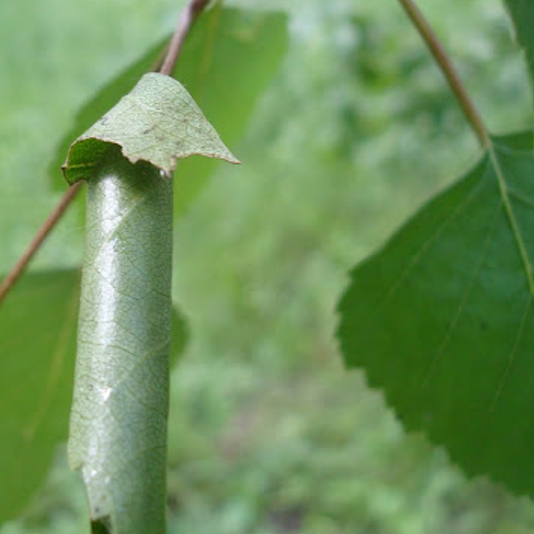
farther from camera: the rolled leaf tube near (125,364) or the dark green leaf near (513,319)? the dark green leaf
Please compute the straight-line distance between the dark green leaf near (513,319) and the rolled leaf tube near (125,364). about 0.054 metres
